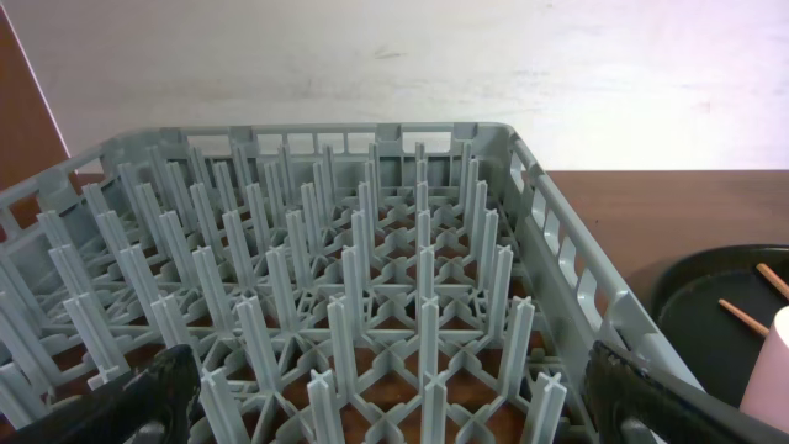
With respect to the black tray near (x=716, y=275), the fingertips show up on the left side of the frame.
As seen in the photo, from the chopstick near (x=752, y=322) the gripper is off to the left.
